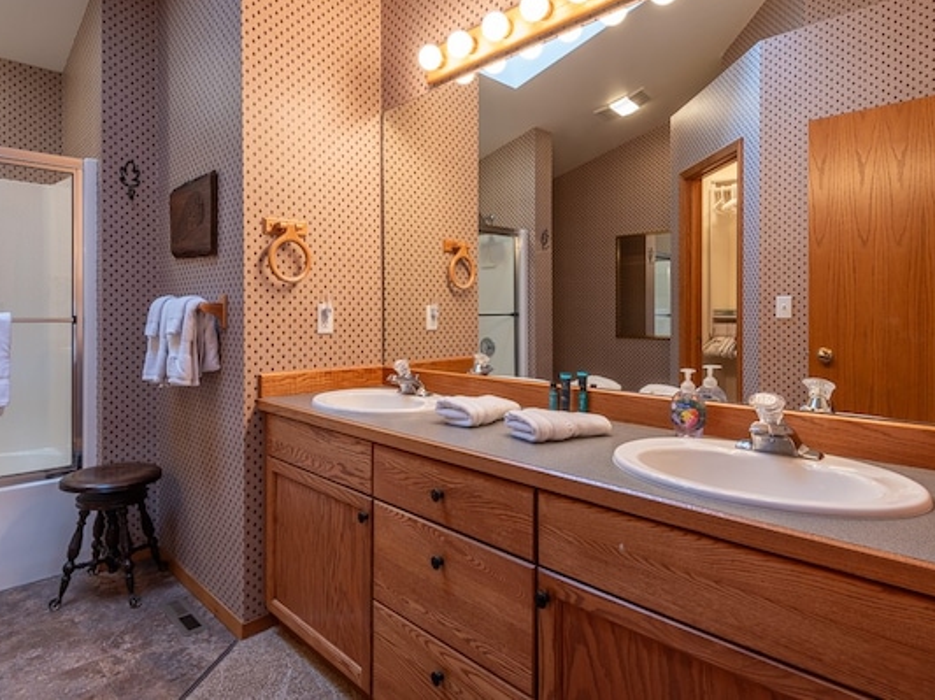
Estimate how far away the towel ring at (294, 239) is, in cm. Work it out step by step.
Endpoints: (289, 219), (289, 284)
True span ≈ 22.8 cm
Span in the image = 284 - 219 = 65 px
Focal length ≈ 570 px
Distance from the camera = focal length × true span / span in the image = 570 × 22.8 / 65 = 199.9 cm
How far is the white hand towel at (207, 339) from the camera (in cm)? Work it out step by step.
Endpoints: (206, 313), (209, 372)
True span ≈ 21.5 cm
Span in the image = √((209 - 206)² + (372 - 313)²) = 59 px
Distance from the camera = focal length × true span / span in the image = 570 × 21.5 / 59 = 207.7 cm
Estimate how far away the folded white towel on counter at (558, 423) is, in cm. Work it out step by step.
Endpoints: (505, 425), (612, 425)
True span ≈ 24.9 cm
Span in the image = 612 - 505 = 107 px
Distance from the camera = focal length × true span / span in the image = 570 × 24.9 / 107 = 132.6 cm
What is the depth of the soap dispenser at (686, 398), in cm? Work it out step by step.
Endpoints: (688, 367), (688, 437)
True span ≈ 16.2 cm
Span in the image = 437 - 367 = 70 px
Distance from the camera = focal length × true span / span in the image = 570 × 16.2 / 70 = 131.9 cm
